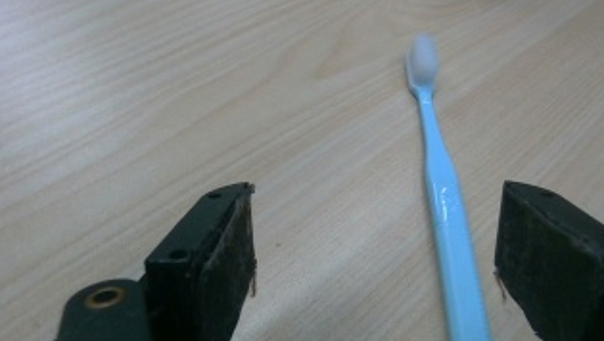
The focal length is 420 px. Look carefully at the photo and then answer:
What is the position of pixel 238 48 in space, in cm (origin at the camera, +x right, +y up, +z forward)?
(-3.1, 6.0, 21.1)

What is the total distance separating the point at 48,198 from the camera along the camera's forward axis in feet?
0.518

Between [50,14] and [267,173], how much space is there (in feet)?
0.497

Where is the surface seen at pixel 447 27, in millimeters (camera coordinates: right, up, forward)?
(82, 80, 227)

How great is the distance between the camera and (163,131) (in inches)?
6.99

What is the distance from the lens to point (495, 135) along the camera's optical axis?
0.179 meters

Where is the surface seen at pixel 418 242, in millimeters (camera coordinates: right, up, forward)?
(43, -26, 147)

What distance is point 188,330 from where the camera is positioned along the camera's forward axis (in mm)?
70

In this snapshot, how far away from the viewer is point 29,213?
15.4cm

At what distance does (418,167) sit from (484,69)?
0.256 feet

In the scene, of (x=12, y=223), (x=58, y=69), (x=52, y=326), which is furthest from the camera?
(x=58, y=69)

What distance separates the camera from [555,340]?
0.236 ft

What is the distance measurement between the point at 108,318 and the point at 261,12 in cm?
19.9

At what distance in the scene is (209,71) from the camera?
0.200m

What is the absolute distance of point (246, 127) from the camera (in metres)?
0.180

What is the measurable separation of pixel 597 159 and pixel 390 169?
0.312ft

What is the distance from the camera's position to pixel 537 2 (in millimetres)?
246

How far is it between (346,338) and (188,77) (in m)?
0.135

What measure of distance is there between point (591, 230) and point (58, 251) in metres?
0.153

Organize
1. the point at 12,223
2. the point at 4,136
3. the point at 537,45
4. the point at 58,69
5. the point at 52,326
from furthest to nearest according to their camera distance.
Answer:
the point at 537,45, the point at 58,69, the point at 4,136, the point at 12,223, the point at 52,326

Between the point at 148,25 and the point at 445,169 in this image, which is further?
the point at 148,25
